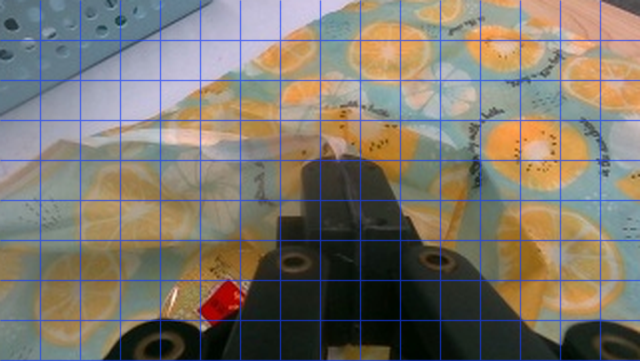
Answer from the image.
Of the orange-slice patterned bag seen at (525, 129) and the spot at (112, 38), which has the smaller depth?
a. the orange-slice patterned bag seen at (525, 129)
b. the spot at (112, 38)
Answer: a
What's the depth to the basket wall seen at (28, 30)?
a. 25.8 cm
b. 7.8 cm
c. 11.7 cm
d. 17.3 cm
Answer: a
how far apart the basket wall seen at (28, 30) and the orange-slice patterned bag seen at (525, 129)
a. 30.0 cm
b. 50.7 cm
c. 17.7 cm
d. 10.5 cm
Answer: a
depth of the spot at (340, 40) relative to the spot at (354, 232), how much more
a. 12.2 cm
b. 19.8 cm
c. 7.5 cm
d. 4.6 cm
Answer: b
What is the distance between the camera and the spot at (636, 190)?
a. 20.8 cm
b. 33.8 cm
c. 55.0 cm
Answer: a
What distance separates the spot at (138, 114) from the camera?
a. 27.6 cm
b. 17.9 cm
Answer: a
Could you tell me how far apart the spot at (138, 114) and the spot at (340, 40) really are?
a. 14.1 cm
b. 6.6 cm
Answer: a
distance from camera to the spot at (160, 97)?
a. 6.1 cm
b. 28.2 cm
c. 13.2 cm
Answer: b
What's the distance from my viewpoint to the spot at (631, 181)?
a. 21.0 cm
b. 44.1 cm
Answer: a
